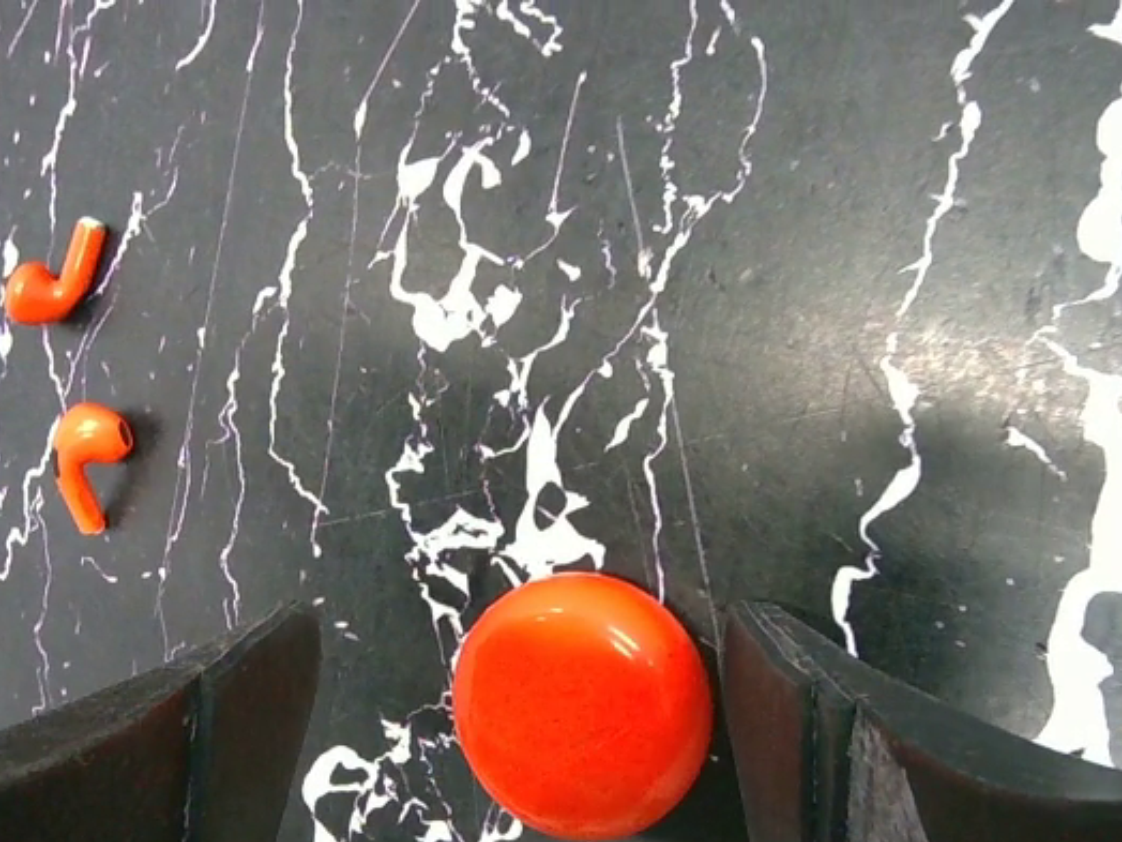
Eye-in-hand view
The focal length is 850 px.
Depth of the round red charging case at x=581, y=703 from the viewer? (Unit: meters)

The depth is 0.146 meters.

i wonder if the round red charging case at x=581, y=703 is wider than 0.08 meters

No

